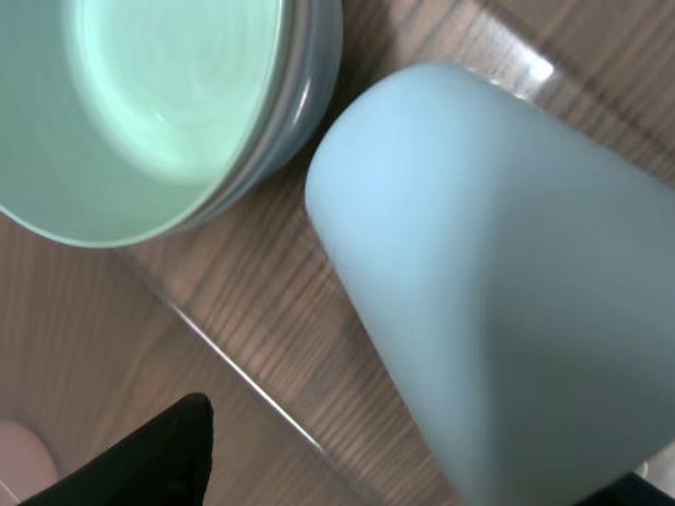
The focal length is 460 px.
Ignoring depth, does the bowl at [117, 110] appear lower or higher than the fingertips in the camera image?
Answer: Higher
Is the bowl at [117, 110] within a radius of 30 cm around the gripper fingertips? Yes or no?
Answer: Yes
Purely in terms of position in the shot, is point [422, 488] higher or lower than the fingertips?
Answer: Lower
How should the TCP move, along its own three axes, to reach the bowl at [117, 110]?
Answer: 8.6 cm to the left, 4.8 cm up, 9.4 cm forward
